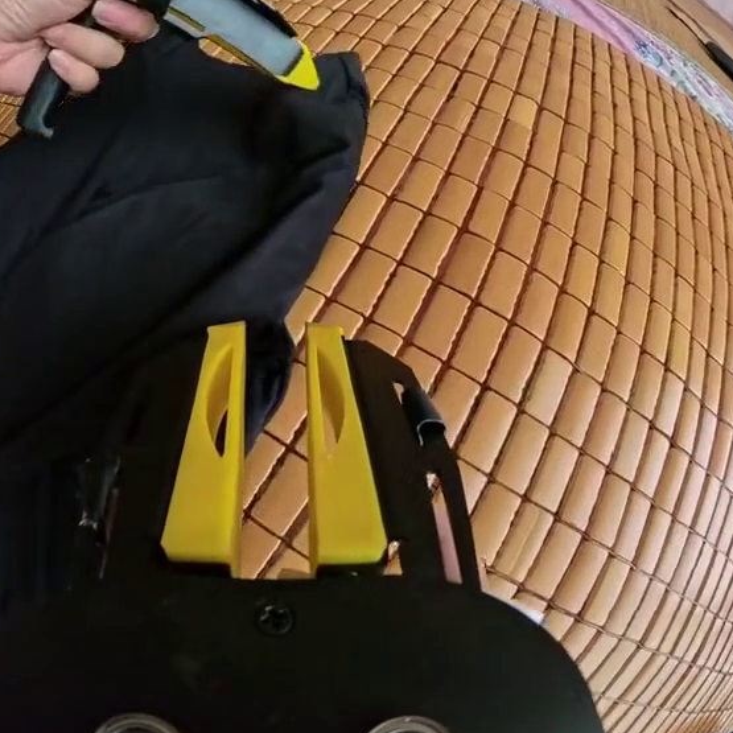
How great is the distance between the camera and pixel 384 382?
9.5 centimetres

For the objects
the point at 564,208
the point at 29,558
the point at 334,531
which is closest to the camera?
the point at 334,531

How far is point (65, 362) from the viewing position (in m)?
0.159

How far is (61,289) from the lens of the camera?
162 mm

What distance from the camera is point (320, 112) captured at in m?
0.200

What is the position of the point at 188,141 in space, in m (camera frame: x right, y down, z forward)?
(-0.115, -0.153, 0.200)

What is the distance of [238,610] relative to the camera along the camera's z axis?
0.046 meters

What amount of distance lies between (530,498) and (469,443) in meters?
0.045

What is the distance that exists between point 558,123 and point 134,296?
326 millimetres

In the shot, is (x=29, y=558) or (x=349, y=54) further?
(x=349, y=54)

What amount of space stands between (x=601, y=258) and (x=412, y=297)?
134 millimetres

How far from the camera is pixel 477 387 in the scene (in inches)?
7.45

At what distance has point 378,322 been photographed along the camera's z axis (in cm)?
19.3

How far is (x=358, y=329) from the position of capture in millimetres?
192

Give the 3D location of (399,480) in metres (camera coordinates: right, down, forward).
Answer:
(0.007, 0.023, 0.075)

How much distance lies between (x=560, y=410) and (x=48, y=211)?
0.339m

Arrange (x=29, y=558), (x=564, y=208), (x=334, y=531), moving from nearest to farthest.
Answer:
1. (x=334, y=531)
2. (x=29, y=558)
3. (x=564, y=208)

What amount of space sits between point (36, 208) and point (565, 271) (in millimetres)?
350

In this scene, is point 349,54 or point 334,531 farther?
point 349,54

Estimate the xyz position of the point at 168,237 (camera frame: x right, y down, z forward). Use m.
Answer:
(-0.110, -0.073, 0.179)

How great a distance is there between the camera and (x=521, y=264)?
0.205 m

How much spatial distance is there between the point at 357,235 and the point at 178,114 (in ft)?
0.548

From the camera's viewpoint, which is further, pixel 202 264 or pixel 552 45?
pixel 552 45
